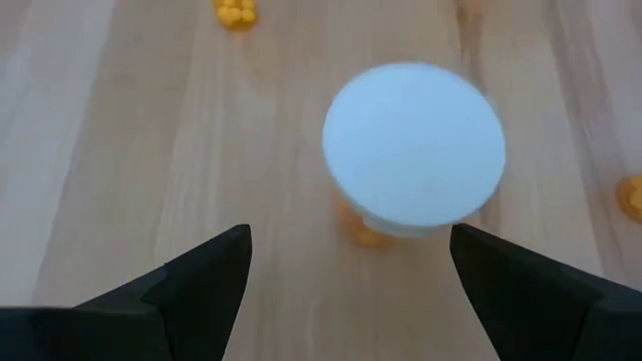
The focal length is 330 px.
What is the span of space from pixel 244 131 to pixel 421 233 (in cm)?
10.3

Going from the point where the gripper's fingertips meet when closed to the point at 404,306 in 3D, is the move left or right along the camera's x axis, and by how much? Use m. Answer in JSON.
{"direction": "right", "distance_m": 0.022}

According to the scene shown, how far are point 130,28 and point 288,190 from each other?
0.126 meters

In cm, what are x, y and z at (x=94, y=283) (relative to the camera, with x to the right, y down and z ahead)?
(-9.4, 4.1, 13.3)

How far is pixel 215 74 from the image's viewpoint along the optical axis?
16.4 cm

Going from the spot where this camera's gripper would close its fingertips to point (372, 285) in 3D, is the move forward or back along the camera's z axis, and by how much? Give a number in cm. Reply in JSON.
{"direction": "forward", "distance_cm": 2.2}

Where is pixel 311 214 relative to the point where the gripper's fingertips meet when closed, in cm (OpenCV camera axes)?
(-1.5, -0.6, 3.2)

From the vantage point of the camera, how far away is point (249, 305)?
130 millimetres

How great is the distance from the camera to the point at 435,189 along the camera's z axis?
0.250ft

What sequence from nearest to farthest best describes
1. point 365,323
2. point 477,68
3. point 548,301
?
1. point 548,301
2. point 365,323
3. point 477,68

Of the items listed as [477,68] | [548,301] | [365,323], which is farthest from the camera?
[477,68]

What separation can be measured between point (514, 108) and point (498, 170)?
0.324ft

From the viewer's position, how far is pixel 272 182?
0.146 m

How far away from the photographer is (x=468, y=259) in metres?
0.096

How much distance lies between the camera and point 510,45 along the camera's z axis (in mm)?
167

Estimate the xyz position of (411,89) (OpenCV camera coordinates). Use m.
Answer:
(0.023, -0.024, 0.084)

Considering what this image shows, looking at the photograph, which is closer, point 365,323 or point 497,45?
point 365,323

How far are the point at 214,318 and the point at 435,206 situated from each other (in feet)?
0.198

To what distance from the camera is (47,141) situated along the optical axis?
0.500 ft

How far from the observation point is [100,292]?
13.2 cm

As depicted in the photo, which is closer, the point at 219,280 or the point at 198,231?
the point at 219,280

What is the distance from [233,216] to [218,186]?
0.016 m

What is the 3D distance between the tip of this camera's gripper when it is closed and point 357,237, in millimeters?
29

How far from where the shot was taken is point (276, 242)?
13.8 cm

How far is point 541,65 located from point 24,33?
0.888ft

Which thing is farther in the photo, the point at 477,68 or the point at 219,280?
the point at 477,68

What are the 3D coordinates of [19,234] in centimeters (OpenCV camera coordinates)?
(-13.2, 2.2, 13.9)
